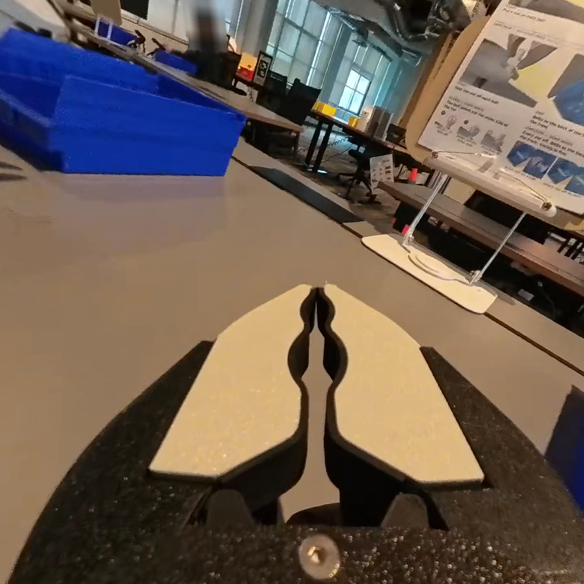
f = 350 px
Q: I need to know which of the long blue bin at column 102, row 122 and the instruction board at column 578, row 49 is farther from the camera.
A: instruction board
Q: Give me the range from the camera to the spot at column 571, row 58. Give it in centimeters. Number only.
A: 49.8
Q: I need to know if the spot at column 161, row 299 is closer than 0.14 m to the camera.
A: No.
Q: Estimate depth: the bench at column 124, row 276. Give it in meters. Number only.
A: 0.300
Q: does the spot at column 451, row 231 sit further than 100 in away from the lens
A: No.
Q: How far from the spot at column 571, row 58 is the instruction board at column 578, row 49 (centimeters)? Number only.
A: 1.4
